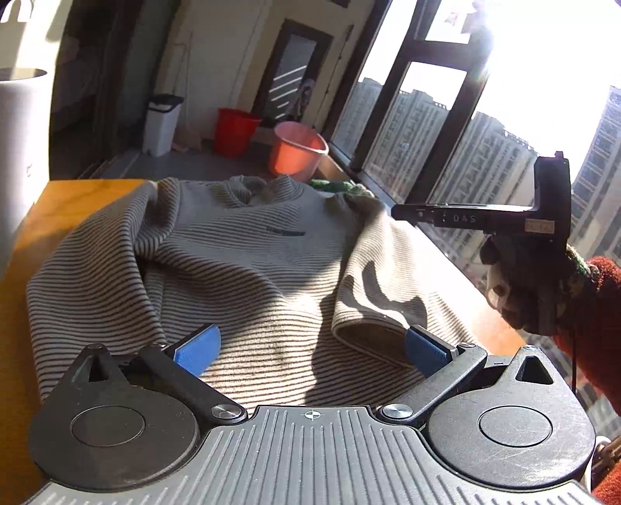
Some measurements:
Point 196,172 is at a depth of 5.3 feet.
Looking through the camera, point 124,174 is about 4.3 feet away.
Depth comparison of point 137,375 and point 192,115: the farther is point 192,115.
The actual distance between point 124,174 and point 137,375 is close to 5.3 feet.
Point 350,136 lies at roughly 7.1 feet from the camera.
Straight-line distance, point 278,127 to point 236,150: 1.1 feet.
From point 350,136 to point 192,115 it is 4.1 feet.
